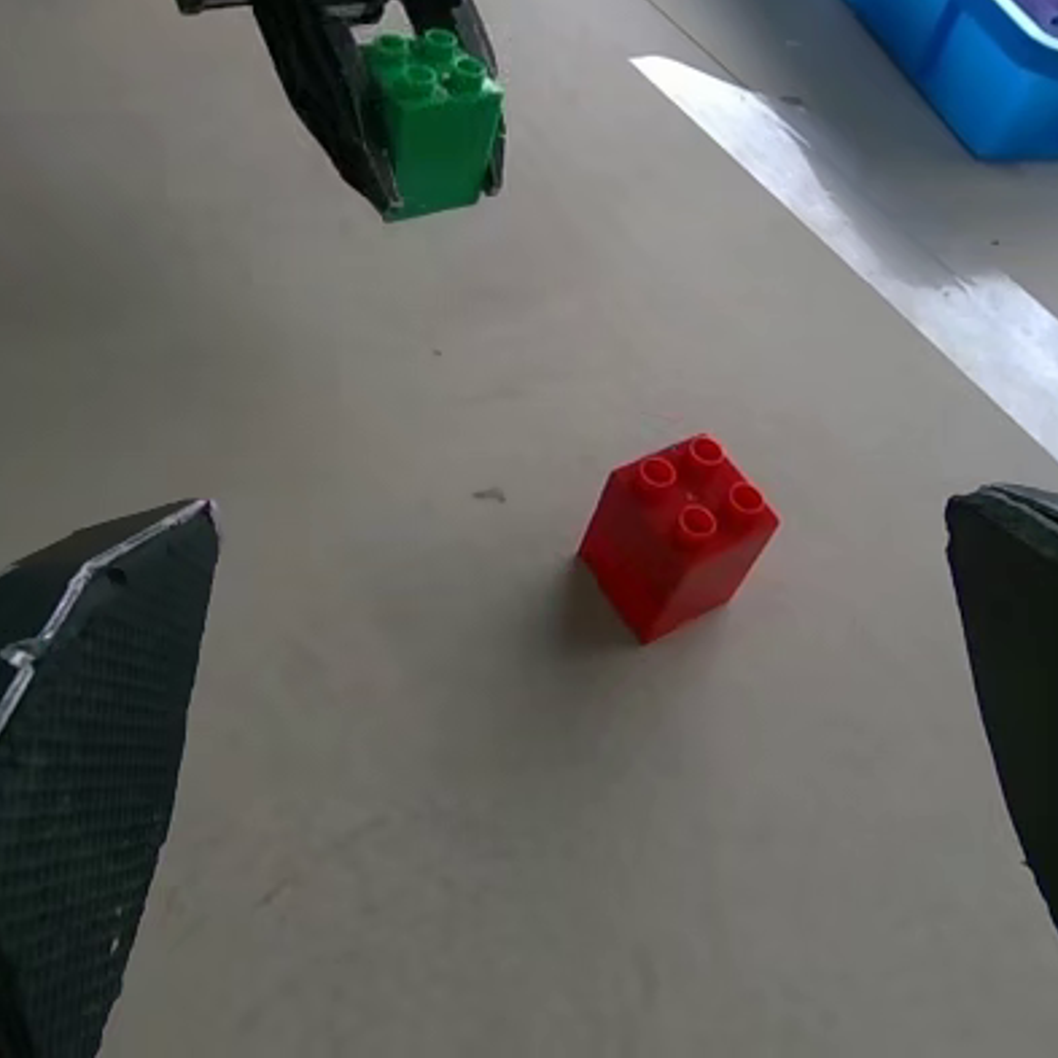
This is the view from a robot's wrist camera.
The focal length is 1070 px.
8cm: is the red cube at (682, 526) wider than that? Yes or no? no
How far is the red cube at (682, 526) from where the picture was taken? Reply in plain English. From the lens, the red cube at (682, 526) is about 22.9cm away.
